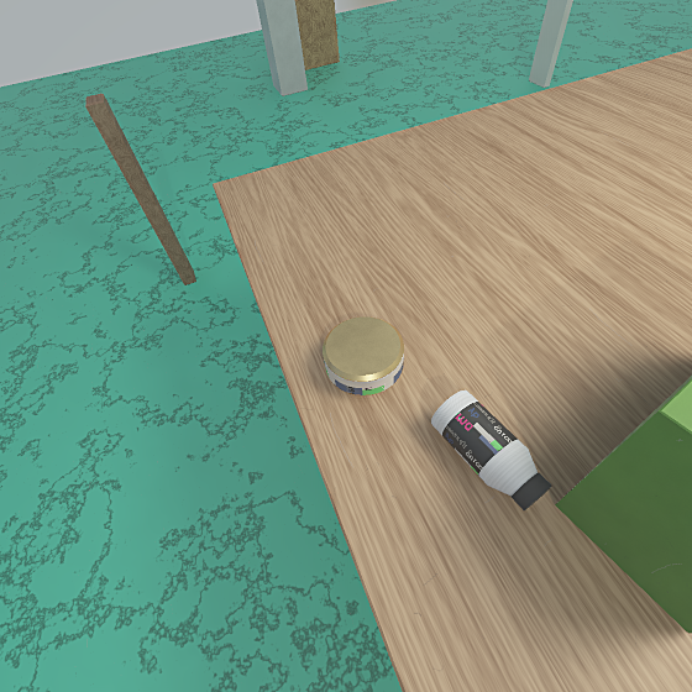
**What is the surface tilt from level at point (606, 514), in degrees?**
about 90°

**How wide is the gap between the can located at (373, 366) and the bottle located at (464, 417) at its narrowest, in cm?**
about 6 centimeters

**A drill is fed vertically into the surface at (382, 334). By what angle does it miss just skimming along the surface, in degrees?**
about 90°

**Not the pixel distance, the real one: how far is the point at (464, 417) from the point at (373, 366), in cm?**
about 10 centimeters

